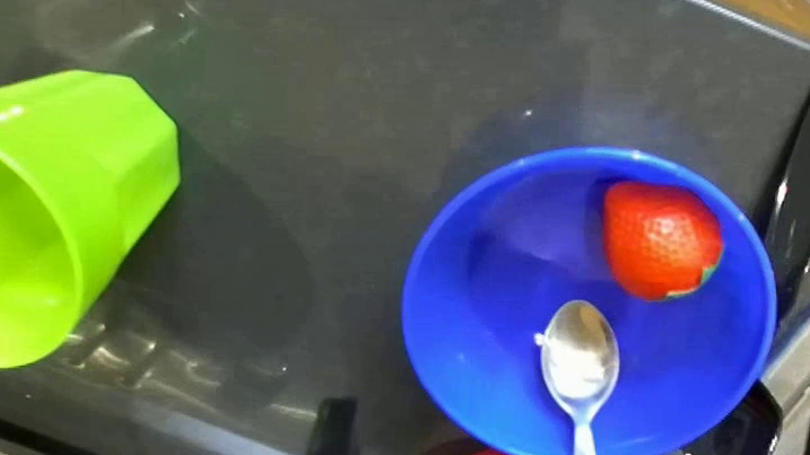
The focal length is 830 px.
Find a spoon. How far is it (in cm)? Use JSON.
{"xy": [581, 347], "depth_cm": 35.7}
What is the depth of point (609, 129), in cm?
32.3
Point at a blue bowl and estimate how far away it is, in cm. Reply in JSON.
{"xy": [510, 262], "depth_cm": 35.4}
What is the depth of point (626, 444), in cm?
35.1
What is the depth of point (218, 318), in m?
0.390
